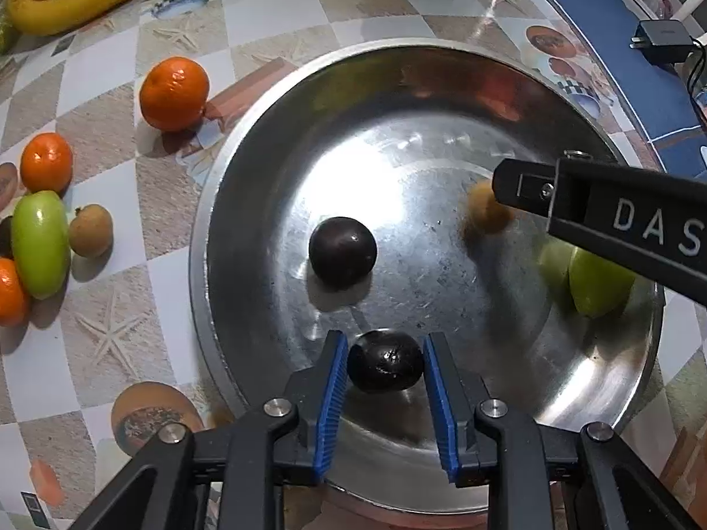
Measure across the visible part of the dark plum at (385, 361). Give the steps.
Real size ≈ 2.2 cm
Endpoints: (385, 330), (385, 392)
Apparent size = 392 − 330 = 62 px
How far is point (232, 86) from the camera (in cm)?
17.8
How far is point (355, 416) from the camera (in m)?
0.14
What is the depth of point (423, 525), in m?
0.11
